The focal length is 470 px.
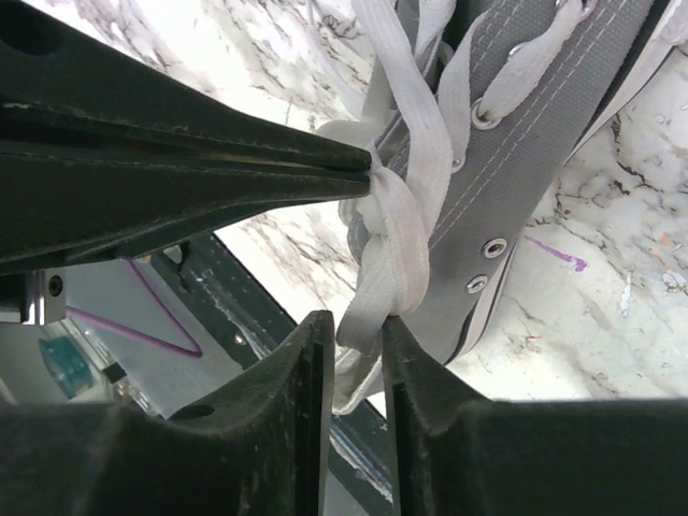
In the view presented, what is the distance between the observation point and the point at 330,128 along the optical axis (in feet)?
0.51

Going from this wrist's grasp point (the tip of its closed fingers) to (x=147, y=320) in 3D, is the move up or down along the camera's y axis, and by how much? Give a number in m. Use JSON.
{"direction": "down", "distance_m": 0.056}

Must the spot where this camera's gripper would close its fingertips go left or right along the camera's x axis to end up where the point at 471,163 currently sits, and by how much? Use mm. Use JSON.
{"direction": "right", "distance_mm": 32}

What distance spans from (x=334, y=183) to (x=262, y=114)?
0.559ft

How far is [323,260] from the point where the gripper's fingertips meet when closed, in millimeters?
147

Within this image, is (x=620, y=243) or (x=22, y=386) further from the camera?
(x=22, y=386)

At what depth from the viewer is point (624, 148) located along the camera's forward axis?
0.15 meters

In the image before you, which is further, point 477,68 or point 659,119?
point 659,119

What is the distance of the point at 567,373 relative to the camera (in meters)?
0.21

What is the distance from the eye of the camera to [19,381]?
6.393 ft

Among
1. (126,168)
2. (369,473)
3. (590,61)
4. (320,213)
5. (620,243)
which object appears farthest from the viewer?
(369,473)

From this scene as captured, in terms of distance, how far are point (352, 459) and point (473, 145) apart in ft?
1.05

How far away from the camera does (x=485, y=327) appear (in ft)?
0.71

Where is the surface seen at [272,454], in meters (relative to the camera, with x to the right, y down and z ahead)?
(-0.009, 0.025, 0.059)

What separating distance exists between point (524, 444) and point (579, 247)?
0.17 m

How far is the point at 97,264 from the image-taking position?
60.7 centimetres

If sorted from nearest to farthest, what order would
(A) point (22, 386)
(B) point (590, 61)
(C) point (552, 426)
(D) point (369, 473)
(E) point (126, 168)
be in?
(C) point (552, 426) → (E) point (126, 168) → (B) point (590, 61) → (D) point (369, 473) → (A) point (22, 386)

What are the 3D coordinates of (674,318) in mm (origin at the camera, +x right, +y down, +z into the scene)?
(122, 22, 164)

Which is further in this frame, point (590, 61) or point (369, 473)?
point (369, 473)

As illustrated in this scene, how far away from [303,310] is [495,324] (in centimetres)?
15.2

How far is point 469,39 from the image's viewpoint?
0.377ft

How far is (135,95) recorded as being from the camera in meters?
0.09

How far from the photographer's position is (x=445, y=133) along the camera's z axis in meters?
0.12

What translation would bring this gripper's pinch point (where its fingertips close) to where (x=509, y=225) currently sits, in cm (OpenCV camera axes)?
(4.8, -3.0, -0.3)

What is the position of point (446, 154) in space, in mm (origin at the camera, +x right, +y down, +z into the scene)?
(27, -27, 122)

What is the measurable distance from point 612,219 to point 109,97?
0.16m

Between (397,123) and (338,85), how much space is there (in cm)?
9.8
